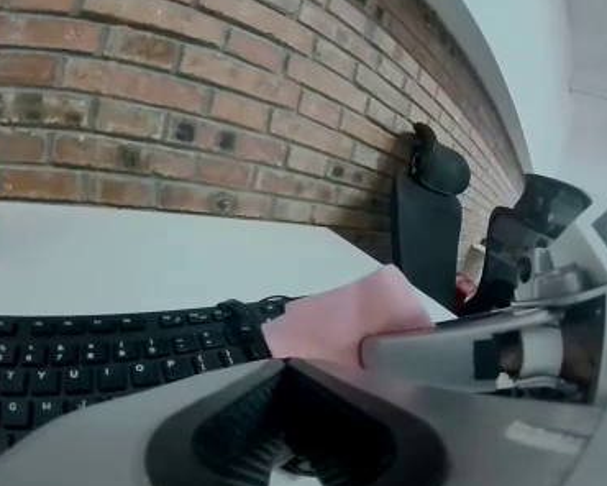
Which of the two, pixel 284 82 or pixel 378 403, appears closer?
pixel 378 403

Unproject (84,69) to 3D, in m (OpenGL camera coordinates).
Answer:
(-0.318, 0.260, -0.238)

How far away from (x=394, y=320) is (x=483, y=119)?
1.285 m

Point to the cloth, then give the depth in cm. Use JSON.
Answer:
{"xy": [338, 314], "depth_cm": 15.4}

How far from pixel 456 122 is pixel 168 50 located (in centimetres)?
97.8

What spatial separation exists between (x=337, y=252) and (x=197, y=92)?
1.298 feet

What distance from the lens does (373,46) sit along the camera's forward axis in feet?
1.638

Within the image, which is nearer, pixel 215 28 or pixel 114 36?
pixel 114 36

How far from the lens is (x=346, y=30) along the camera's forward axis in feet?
1.461

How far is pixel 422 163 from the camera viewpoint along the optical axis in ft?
1.934

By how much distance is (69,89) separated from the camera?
0.238m

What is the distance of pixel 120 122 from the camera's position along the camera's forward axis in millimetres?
306

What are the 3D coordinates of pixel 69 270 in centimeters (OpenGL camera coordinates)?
(-24.1, -2.9, -19.2)

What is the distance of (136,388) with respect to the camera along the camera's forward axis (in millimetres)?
109

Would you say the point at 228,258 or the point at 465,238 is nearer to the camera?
the point at 228,258

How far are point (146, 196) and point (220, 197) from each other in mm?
140

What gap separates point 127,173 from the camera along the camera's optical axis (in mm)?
345

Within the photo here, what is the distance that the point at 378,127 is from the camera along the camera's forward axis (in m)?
0.615

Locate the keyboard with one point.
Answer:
[27, 375]
